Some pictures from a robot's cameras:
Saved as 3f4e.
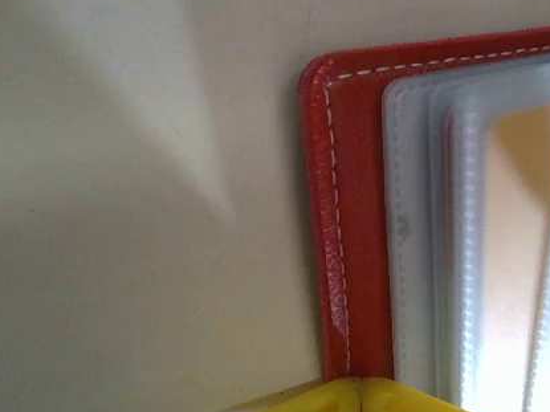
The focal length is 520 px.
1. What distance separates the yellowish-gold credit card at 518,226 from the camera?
Around 9.3 centimeters.
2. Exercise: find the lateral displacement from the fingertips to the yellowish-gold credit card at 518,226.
2.8 centimeters right to line up with the yellowish-gold credit card at 518,226.
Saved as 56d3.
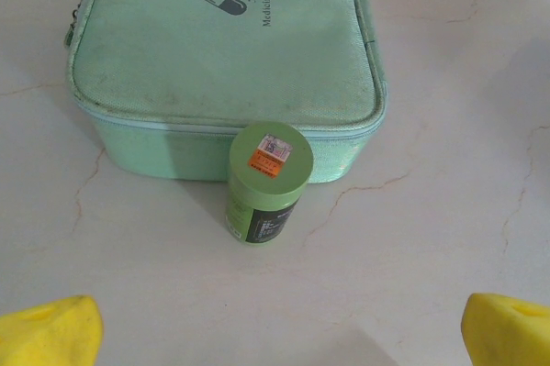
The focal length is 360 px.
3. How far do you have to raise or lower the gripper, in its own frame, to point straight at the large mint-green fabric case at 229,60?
The large mint-green fabric case at 229,60 is 3.8 centimeters up.
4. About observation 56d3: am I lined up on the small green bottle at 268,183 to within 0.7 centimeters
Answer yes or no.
No
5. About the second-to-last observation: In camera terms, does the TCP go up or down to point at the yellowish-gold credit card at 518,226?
Shift up.
